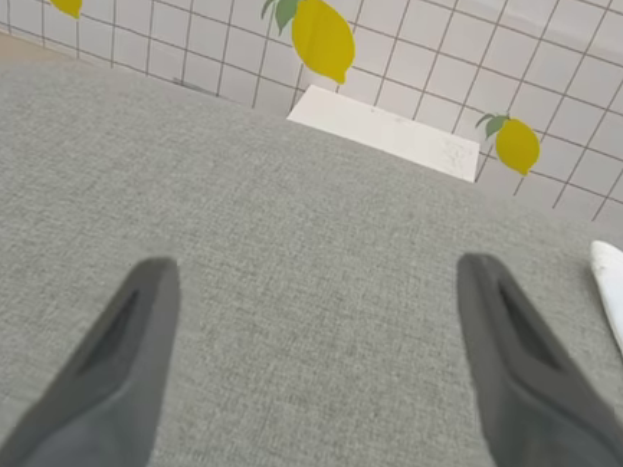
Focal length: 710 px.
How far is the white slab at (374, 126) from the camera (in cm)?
79.7
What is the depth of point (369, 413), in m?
0.203
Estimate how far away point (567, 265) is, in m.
0.288
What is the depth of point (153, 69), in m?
0.889
